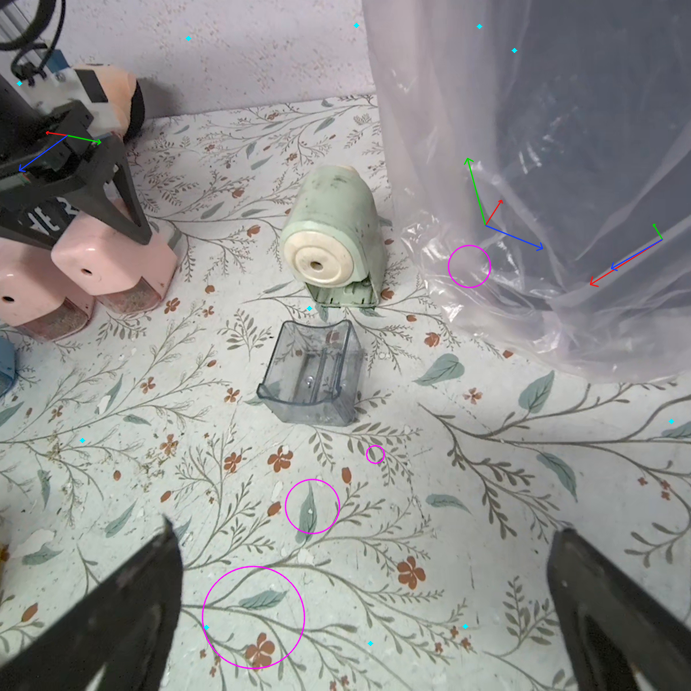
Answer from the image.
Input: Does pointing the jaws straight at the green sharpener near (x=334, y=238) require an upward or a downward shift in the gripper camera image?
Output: up
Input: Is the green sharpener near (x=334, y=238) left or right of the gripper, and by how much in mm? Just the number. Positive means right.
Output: -23
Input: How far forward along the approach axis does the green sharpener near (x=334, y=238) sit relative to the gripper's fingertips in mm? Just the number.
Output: 181
